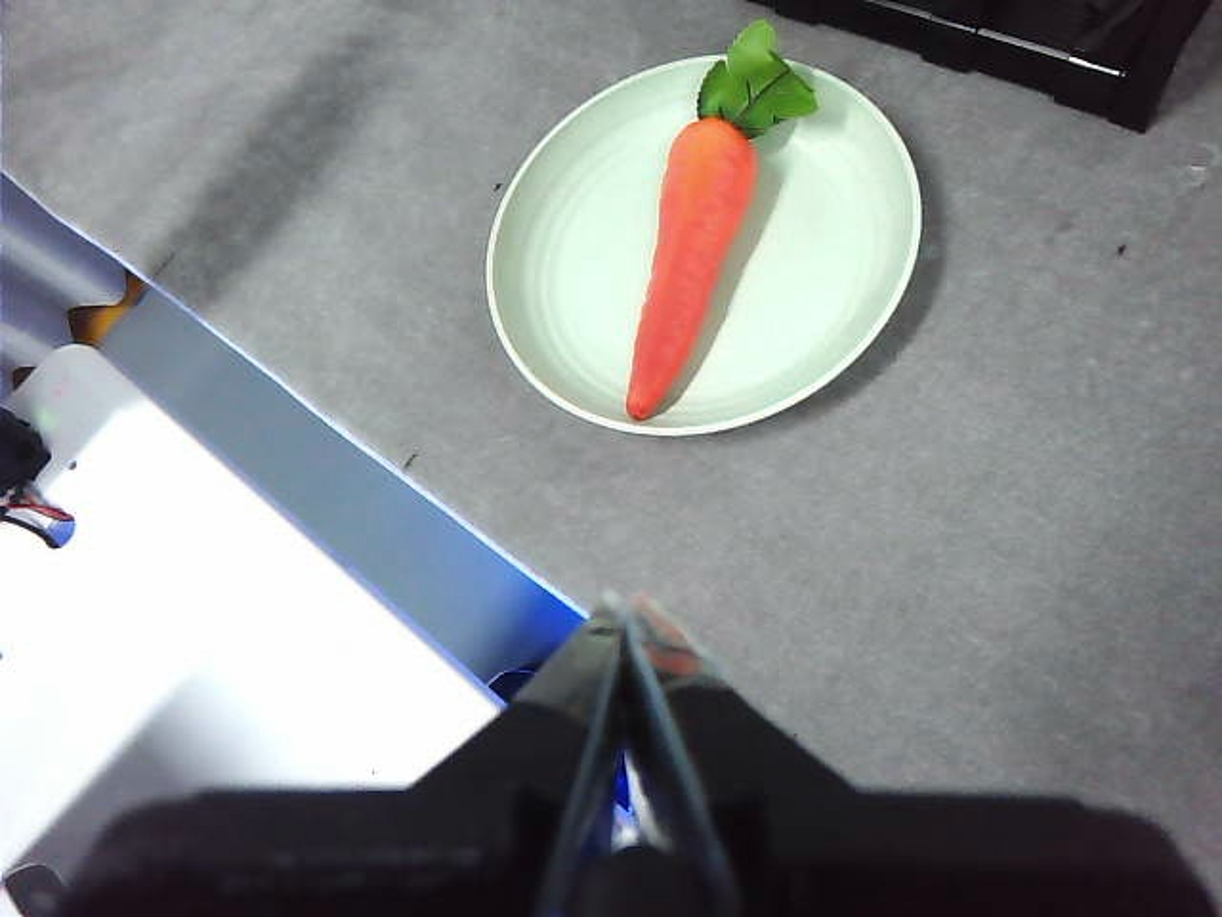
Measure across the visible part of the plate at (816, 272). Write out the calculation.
Real size ≈ 19.9 cm
Opposite edges: (489, 246), (917, 246)
Size in the image = 917 - 489 = 428 px
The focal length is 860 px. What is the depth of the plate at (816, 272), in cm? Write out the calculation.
Distance = focal length × real size / size in the image = 860 × 19.9 / 428 = 40.0 cm
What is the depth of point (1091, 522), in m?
0.331
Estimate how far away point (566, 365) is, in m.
0.416
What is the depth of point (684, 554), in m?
0.372
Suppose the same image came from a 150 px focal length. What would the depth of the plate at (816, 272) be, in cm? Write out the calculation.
Distance = focal length × real size / size in the image = 150 × 19.9 / 428 = 7.0 cm
